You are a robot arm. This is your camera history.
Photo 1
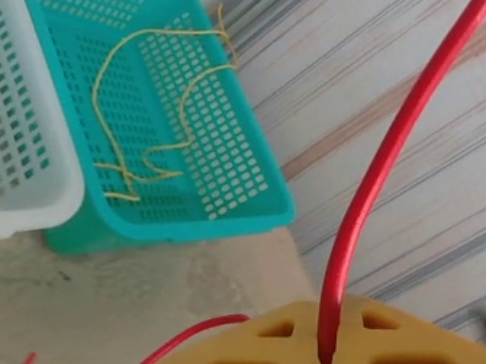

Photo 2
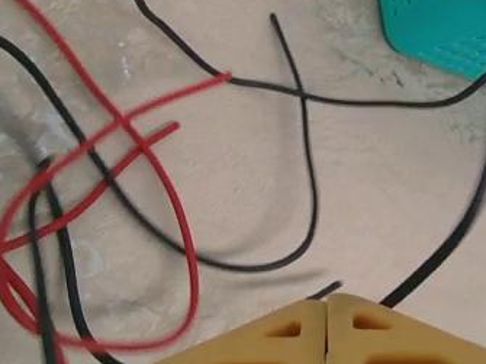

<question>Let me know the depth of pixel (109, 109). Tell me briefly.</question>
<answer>Roughly 23.0 cm.</answer>
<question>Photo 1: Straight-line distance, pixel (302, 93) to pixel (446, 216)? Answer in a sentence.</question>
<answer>It comes to 28.6 cm.</answer>
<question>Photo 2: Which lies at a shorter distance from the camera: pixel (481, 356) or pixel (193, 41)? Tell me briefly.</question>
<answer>Looks like pixel (481, 356).</answer>
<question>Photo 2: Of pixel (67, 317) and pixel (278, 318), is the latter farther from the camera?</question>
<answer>nope</answer>
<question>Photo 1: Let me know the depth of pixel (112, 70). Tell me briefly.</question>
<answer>Depth: 67.7 cm.</answer>
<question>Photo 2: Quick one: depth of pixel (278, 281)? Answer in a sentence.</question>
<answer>I'd say 25.5 cm.</answer>
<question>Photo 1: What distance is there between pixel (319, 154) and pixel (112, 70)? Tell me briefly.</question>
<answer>Best guess: 33.1 cm.</answer>
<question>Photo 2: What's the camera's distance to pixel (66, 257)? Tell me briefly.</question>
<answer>20.7 cm or so.</answer>
